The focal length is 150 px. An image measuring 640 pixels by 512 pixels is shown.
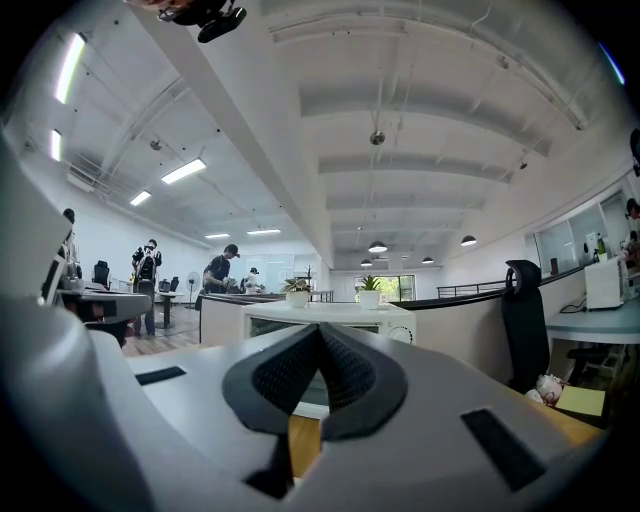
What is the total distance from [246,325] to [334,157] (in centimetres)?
337.5

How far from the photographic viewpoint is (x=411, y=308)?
502mm

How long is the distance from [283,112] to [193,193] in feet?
12.908

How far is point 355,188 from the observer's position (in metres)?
3.776

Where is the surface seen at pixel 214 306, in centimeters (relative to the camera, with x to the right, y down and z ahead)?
(-52.9, 27.6, 64.4)

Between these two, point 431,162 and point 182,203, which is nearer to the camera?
point 431,162

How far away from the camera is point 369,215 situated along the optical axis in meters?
4.652

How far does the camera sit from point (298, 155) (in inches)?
76.11

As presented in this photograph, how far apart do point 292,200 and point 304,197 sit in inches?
20.50

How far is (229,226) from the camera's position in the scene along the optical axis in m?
5.505

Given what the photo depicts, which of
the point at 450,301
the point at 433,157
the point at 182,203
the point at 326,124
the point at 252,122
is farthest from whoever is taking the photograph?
the point at 182,203

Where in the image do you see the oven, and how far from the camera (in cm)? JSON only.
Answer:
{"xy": [345, 318], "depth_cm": 29.1}

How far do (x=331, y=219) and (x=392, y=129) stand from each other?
325.4 centimetres

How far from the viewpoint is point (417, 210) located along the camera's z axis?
13.929ft

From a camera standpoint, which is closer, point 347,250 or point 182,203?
point 182,203

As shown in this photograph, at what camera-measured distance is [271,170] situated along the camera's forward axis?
129.2 cm

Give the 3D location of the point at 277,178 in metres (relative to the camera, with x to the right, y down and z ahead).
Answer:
(-0.431, -0.739, 1.413)

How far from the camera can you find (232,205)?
4364mm
